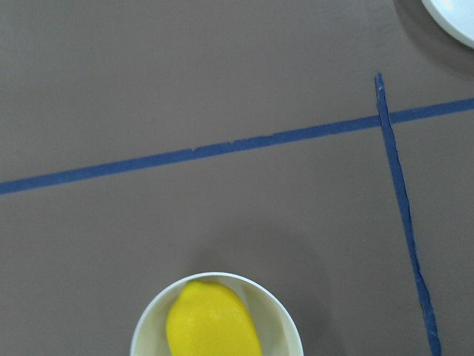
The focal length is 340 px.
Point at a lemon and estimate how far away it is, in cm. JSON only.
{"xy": [209, 322], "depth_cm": 23.6}
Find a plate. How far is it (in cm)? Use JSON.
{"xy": [453, 15], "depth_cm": 29.0}
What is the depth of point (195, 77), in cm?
29.5
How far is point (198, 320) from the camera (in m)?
0.24
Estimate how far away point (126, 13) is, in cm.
29.9
